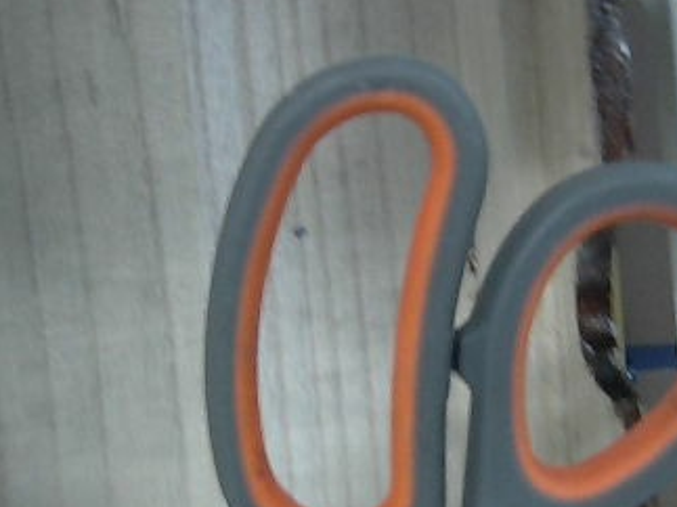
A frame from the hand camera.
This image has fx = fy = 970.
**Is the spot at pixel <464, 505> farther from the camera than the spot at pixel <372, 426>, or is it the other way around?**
The spot at pixel <372, 426> lies farther out.

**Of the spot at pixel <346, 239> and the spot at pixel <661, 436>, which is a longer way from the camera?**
The spot at pixel <346, 239> is farther.

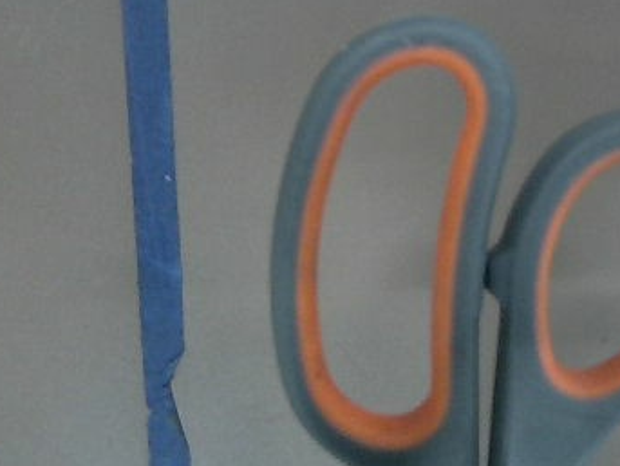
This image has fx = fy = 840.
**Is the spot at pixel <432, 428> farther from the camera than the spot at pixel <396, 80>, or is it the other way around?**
The spot at pixel <396, 80> lies farther out.

